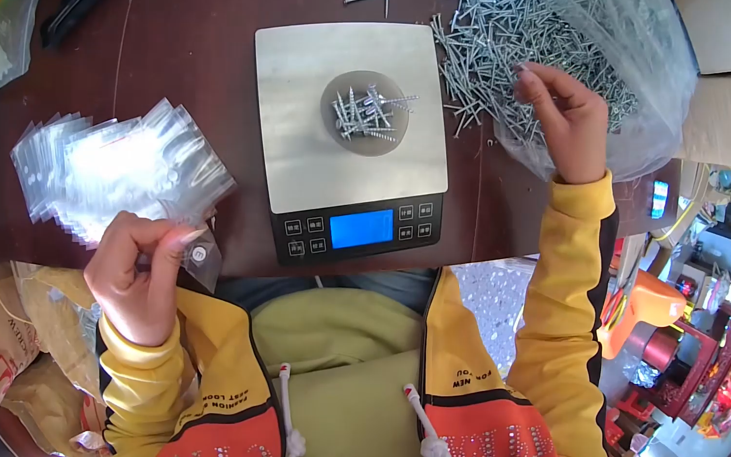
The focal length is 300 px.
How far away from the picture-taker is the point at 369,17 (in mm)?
245

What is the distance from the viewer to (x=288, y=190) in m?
0.243

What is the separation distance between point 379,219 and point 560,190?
0.173m

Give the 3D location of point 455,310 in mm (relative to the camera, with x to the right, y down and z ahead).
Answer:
(110, 101, 345)

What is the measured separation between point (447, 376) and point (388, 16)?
0.347 metres

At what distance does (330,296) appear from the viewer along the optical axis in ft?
1.019

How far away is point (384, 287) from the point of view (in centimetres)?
36.1

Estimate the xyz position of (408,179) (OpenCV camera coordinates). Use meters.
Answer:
(0.039, -0.044, 0.262)

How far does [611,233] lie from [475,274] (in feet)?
2.633

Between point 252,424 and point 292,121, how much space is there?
241 mm

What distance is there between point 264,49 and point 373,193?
157mm

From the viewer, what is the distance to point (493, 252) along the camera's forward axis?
13.68 inches

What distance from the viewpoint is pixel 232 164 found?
0.255 m

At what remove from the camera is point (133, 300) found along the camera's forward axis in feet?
0.444

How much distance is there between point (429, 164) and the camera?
0.856ft

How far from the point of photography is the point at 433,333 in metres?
0.280

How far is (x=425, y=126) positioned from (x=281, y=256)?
18.0cm

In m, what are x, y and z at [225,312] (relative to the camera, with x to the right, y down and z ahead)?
(-0.160, 0.100, 0.309)
